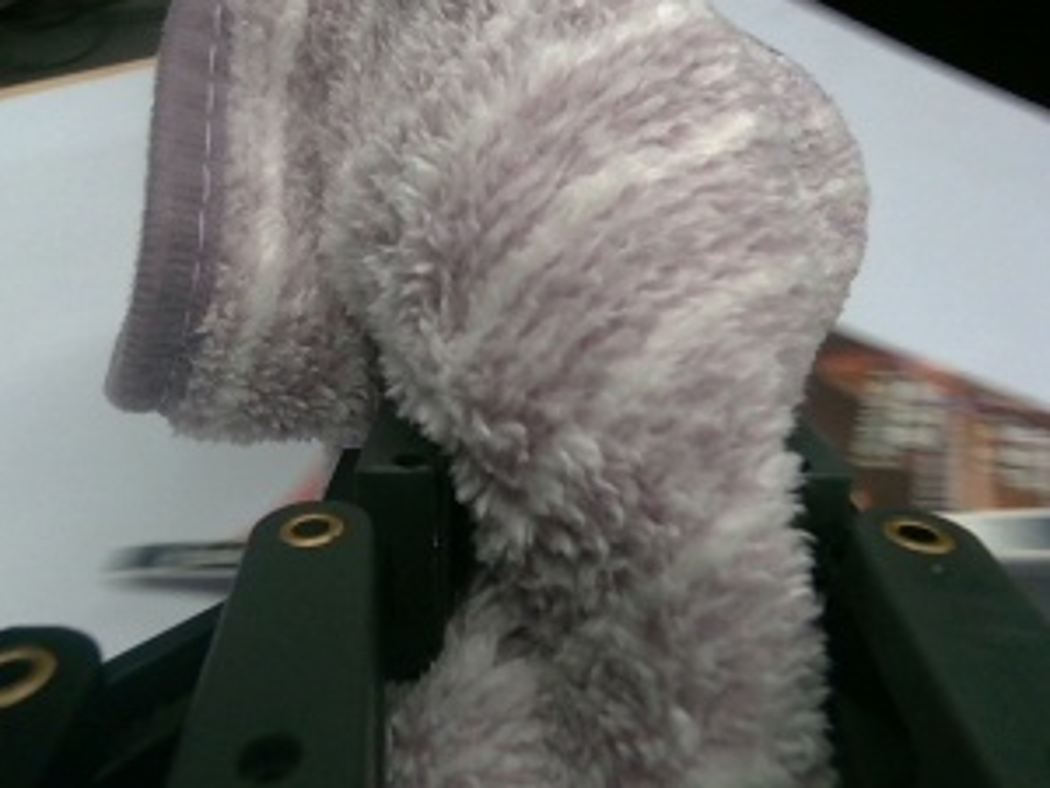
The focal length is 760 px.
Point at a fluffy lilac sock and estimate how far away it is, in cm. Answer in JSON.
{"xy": [540, 278], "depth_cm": 7.3}
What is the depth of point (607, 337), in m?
0.071
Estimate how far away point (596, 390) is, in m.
0.070
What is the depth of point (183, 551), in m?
0.182
